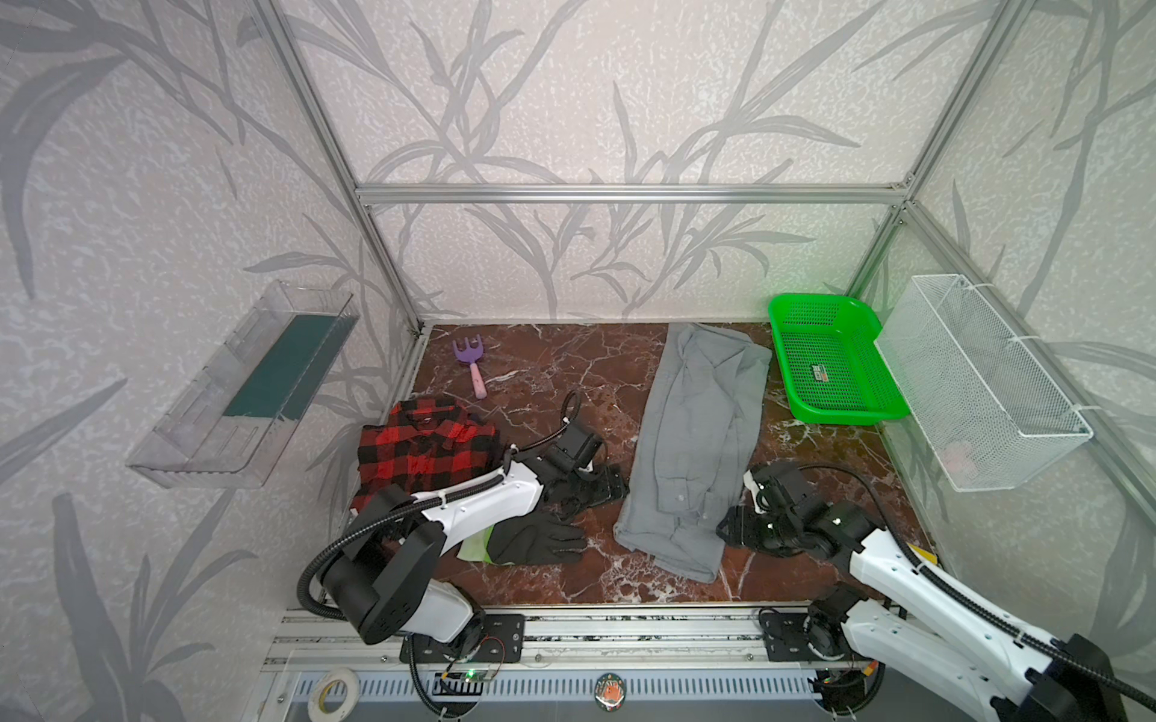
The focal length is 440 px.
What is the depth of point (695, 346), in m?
1.167
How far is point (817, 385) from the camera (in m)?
1.104
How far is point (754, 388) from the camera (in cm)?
110.3
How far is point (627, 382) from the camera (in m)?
1.122
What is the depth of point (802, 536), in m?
0.601
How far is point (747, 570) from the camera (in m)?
0.833
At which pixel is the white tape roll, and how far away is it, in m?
(335, 694), 0.712 m
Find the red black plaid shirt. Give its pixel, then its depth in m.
(438, 437), 0.927 m
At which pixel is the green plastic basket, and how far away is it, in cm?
(835, 367), 114.4 cm
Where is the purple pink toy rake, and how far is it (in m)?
(470, 354), 1.175 m
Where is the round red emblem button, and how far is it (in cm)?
(610, 686), 71.0 cm
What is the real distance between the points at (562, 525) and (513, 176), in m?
0.741
